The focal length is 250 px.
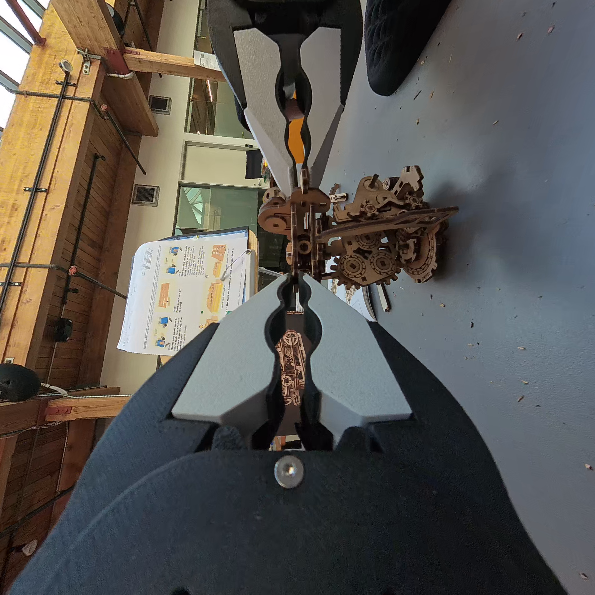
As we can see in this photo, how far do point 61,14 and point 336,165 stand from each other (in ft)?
17.685

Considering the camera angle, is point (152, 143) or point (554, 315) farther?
point (152, 143)

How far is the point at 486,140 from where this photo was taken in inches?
5.25

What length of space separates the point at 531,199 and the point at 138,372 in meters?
4.647

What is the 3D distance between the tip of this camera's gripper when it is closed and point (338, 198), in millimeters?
233

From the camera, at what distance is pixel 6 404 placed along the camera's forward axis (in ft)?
6.886

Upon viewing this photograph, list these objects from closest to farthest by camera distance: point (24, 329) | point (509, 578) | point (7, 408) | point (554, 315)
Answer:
point (509, 578) → point (554, 315) → point (7, 408) → point (24, 329)

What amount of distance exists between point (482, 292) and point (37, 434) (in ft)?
15.021

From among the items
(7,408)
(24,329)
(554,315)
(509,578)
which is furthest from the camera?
(24,329)

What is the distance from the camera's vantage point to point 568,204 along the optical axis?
0.098m

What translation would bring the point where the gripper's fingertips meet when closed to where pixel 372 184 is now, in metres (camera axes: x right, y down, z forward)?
(0.048, -0.057, 0.005)

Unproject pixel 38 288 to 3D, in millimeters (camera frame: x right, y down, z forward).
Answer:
(-2809, -96, 2705)

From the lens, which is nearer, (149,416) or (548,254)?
(149,416)

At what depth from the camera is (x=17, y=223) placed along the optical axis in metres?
2.838

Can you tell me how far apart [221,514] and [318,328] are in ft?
0.201

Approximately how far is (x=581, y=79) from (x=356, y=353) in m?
0.134

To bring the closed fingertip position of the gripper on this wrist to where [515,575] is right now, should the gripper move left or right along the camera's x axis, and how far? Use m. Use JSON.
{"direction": "right", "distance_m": 0.034}

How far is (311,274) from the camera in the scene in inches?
5.93

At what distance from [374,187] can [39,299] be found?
12.408 ft

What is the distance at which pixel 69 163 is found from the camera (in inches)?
122.65

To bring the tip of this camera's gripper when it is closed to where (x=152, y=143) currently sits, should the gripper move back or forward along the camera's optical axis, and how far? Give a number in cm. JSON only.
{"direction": "forward", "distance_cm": 468.8}

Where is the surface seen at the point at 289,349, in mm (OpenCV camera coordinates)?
(-14, 87, 419)

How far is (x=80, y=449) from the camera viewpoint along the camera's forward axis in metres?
3.418

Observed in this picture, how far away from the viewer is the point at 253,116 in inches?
5.96

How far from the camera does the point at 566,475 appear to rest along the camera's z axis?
9.7 cm

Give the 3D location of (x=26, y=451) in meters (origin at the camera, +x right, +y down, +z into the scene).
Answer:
(-3.083, 1.759, 2.843)

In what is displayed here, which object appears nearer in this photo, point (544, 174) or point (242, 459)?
point (242, 459)
